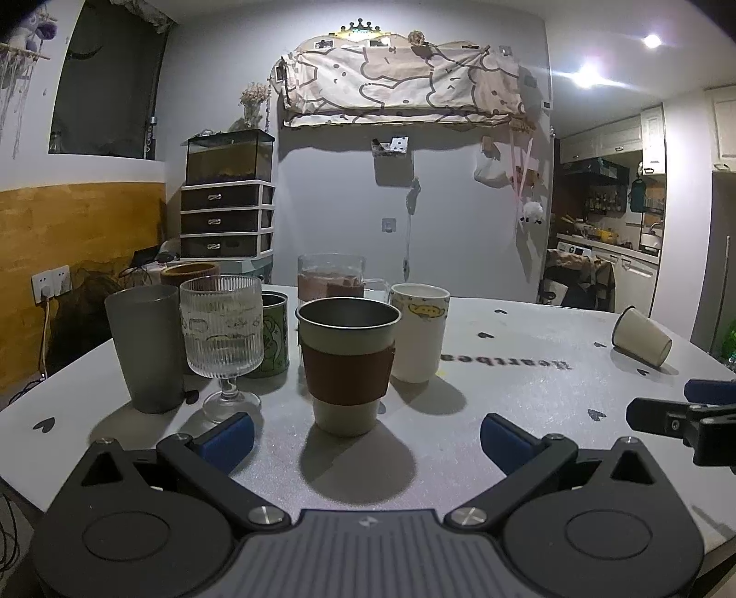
The spot at (x=391, y=132) or the spot at (x=375, y=466): which one is farther away from the camera?
The spot at (x=391, y=132).
Does the spot at (x=299, y=55) appear deeper in the image than the spot at (x=116, y=314)?
Yes.
Say the depth of the spot at (x=253, y=236).
1144 mm.
Give me the range from the camera to the spot at (x=358, y=228).
1326 mm.
